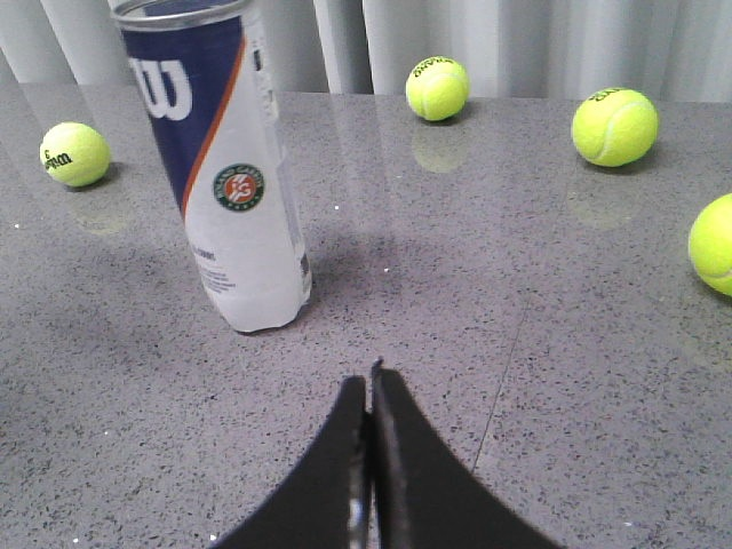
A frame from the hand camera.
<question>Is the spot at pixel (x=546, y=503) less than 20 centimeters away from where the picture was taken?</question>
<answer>no</answer>
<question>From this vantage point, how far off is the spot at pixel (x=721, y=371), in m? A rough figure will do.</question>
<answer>It's about 0.31 meters away.</answer>
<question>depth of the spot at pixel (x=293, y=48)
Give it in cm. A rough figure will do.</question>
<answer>The camera is 75 centimeters from the spot at pixel (x=293, y=48).</answer>
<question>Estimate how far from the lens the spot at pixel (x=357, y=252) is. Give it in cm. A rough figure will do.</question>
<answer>Approximately 45 centimeters.</answer>
